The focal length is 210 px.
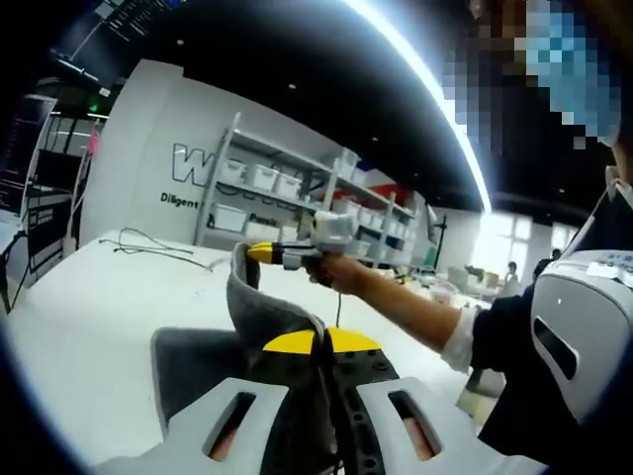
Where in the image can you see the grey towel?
[265,315]

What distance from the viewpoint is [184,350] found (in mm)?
256

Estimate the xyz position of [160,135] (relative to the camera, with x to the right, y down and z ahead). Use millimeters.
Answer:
(-1980, -1252, 1800)

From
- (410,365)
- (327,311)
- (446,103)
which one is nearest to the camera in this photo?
(410,365)

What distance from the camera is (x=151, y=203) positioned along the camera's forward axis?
6.341 feet

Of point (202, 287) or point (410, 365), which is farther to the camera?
point (202, 287)

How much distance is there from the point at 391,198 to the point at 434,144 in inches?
51.72

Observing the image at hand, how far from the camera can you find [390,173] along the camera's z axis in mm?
4475

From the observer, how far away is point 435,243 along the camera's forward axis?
1989mm

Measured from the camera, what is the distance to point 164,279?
0.48 meters

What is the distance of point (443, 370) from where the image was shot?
1.200 ft

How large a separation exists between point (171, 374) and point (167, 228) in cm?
260.3

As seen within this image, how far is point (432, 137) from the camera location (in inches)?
103.51

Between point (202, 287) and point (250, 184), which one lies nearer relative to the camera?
point (202, 287)

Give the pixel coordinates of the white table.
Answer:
(89, 307)

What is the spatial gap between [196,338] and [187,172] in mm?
2572

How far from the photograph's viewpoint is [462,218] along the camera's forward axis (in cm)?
487.8

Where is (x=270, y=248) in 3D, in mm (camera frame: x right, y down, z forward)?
(-89, 22, 364)

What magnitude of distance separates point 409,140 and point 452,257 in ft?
11.64
